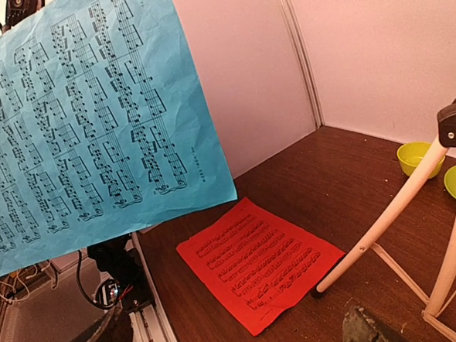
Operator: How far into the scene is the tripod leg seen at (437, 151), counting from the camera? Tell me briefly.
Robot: The tripod leg seen at (437, 151) sits 0.145m from the camera.
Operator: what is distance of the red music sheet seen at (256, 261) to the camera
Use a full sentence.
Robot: In this image, the depth of the red music sheet seen at (256, 261) is roughly 0.469m.
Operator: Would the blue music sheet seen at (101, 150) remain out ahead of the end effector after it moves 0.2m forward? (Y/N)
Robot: N.
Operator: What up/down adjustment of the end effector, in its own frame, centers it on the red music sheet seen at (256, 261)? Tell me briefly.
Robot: Shift 0.231m down.
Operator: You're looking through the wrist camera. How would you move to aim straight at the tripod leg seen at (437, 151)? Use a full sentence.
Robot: Lining the jaws up with the tripod leg seen at (437, 151) requires a translation of 0.143m to the right and 0.050m up.
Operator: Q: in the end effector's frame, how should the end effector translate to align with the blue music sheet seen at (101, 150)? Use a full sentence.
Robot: The horizontal and vertical correction to target the blue music sheet seen at (101, 150) is 0.096m to the left and 0.040m up.
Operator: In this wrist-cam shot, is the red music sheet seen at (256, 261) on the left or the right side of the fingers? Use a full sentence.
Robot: To grasp the red music sheet seen at (256, 261), the jaws have to slide right.
